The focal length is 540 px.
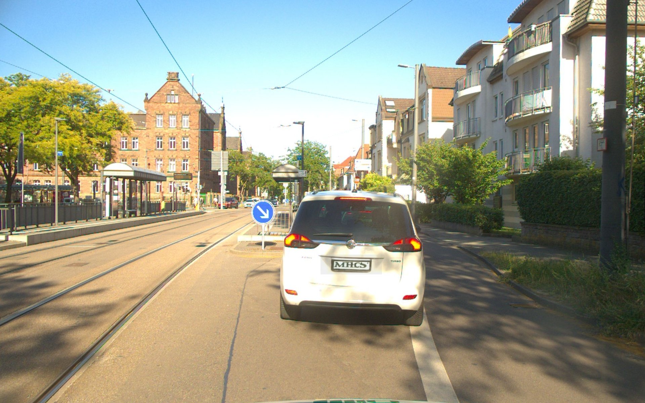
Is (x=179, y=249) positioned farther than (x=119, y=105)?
No

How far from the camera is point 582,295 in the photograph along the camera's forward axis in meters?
7.74

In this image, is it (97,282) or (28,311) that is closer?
(28,311)

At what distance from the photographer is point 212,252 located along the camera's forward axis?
15429 mm

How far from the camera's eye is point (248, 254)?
47.6 ft

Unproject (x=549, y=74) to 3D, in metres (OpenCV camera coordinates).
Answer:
(10.60, -5.67, 25.96)

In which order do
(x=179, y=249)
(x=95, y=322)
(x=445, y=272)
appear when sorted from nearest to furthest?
(x=95, y=322), (x=445, y=272), (x=179, y=249)

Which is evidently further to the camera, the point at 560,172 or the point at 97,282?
the point at 560,172

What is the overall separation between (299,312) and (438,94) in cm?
4608

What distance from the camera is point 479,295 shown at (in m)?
9.22

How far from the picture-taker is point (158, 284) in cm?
971

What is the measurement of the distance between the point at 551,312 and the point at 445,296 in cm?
174

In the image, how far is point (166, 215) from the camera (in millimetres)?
39409

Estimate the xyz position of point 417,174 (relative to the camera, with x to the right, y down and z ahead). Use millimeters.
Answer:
(5787, -1489, 34945)

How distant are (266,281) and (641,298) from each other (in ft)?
20.1

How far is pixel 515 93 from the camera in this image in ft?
99.5

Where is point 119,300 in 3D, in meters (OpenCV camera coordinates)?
(-3.15, 1.48, 8.21)

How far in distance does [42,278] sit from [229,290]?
4.00 meters

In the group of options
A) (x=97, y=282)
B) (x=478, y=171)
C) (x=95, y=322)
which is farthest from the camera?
(x=478, y=171)

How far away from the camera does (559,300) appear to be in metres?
8.43

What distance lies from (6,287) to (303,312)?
6083mm

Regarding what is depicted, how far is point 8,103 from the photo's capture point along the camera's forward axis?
52.1m

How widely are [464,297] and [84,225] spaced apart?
67.9 ft
